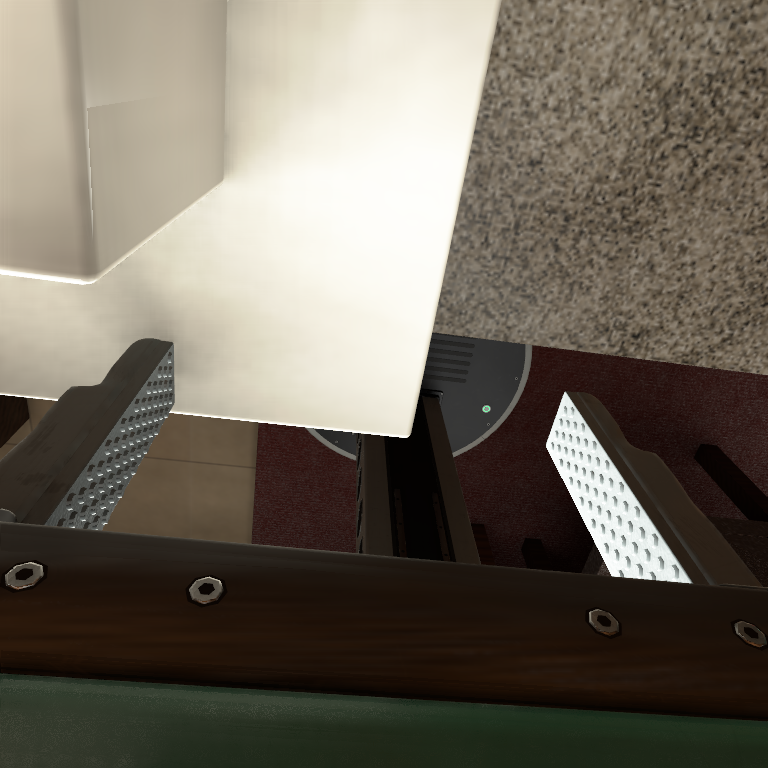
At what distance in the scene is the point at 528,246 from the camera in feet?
1.636

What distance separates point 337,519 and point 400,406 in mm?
1718

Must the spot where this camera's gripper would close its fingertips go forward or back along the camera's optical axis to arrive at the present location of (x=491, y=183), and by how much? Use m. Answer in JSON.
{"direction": "forward", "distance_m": 0.307}

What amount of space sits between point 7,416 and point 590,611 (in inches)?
69.76

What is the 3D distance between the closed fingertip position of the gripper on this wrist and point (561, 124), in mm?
385

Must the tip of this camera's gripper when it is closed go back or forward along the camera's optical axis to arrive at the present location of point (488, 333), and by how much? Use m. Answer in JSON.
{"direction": "forward", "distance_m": 0.372}

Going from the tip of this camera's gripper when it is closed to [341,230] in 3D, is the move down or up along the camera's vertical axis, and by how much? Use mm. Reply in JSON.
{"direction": "up", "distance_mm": 44}

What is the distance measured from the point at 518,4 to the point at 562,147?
108 millimetres

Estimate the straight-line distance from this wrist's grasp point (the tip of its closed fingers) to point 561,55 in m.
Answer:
0.392

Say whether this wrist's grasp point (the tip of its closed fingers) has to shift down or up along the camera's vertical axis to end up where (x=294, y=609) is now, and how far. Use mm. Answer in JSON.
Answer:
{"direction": "down", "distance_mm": 23}

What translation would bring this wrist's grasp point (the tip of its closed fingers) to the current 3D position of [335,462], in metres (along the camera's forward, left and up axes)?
(1.559, 0.144, -0.235)

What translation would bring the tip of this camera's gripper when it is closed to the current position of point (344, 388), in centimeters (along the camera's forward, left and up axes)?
(0.7, 0.8, 0.2)

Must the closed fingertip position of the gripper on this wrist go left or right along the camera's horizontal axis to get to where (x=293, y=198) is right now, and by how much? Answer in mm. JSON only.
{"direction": "left", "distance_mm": 19}

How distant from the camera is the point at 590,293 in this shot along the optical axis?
0.522 m

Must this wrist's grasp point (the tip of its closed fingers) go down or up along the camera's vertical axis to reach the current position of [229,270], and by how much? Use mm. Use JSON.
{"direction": "up", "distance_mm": 34}

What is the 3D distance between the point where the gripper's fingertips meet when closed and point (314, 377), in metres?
0.019

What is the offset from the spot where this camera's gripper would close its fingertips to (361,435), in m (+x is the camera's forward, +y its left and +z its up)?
(1.003, 0.043, -0.102)

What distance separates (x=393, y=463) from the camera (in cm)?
104.3

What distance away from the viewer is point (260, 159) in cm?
14.0

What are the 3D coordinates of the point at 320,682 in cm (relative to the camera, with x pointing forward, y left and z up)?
(6.1, 0.7, -3.2)
